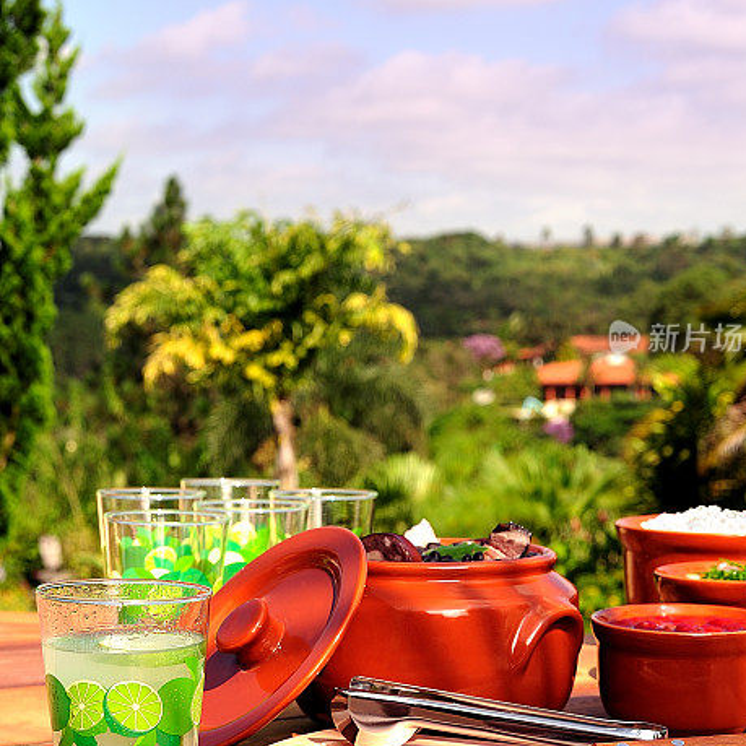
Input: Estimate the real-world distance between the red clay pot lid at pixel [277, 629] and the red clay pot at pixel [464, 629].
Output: Approx. 0.11 m
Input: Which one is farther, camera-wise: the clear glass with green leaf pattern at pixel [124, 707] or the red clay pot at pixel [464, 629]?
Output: The red clay pot
